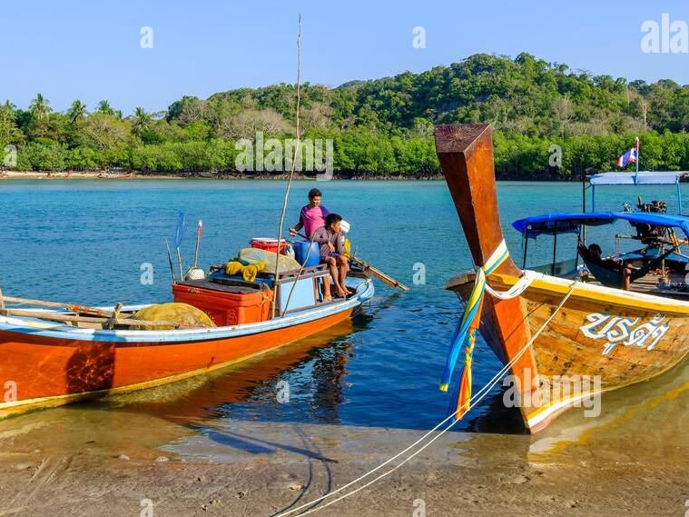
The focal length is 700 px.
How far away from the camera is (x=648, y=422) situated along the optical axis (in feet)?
32.8

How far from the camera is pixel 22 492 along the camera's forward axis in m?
6.89

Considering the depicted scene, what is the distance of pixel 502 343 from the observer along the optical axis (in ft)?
27.4

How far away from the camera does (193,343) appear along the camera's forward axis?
10.4m

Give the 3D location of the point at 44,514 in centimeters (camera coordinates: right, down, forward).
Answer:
(-276, 235, 643)

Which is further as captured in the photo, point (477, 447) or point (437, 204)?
point (437, 204)

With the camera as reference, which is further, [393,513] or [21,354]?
[21,354]

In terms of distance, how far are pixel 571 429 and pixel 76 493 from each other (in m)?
6.11

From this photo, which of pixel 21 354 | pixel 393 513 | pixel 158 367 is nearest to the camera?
pixel 393 513

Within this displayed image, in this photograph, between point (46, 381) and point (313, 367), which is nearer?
point (46, 381)

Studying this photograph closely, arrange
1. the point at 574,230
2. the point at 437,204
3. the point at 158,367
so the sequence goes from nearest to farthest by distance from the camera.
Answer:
the point at 158,367 → the point at 574,230 → the point at 437,204

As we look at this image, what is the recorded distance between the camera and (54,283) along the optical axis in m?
21.3

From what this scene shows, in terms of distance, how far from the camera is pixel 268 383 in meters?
11.7

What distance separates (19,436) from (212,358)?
3361mm

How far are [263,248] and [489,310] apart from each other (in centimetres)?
776

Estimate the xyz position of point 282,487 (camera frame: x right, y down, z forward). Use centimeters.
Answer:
(-65, 234, 737)

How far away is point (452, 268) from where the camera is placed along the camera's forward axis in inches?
1026

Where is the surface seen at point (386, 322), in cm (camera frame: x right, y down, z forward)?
(95, 147, 1672)

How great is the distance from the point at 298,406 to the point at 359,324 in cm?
590

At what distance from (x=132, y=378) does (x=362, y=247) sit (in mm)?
22608

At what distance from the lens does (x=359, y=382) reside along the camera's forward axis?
11922mm

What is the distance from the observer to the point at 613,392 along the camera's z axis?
10.9 metres

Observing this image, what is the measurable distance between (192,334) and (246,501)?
145 inches
